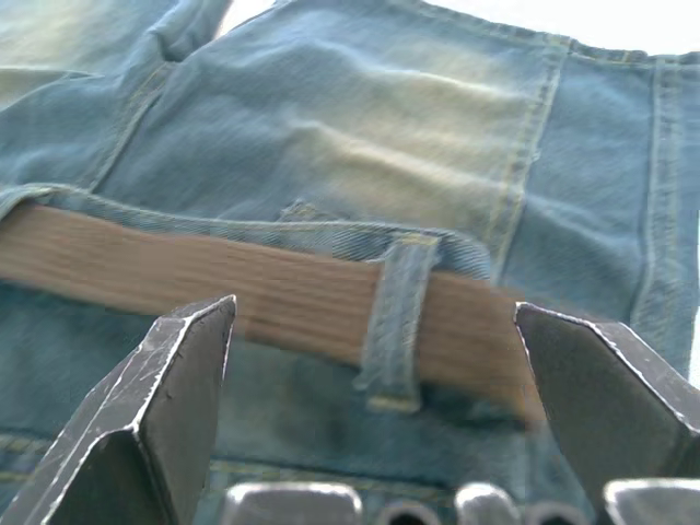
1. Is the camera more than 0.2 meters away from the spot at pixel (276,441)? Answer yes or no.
no
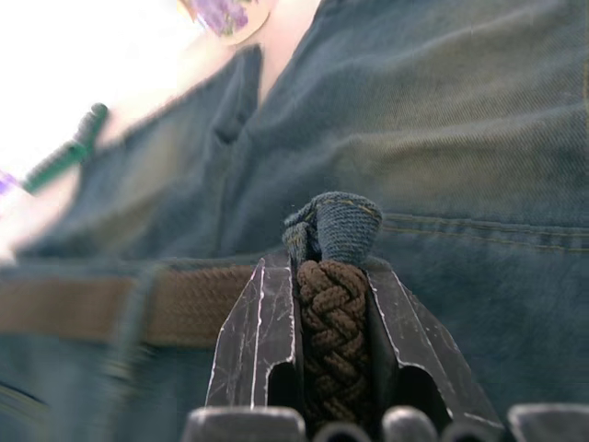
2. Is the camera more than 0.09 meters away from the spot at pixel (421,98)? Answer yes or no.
yes
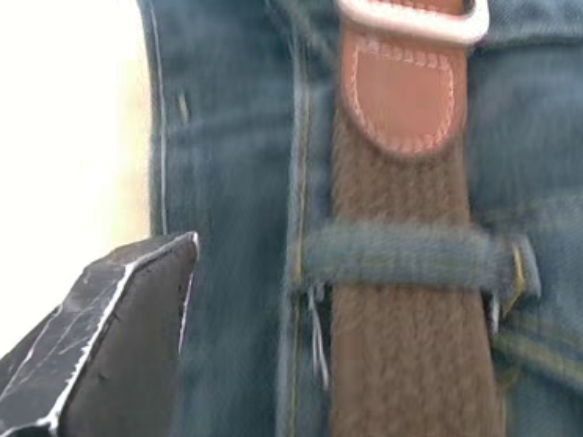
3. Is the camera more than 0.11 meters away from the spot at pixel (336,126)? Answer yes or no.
yes
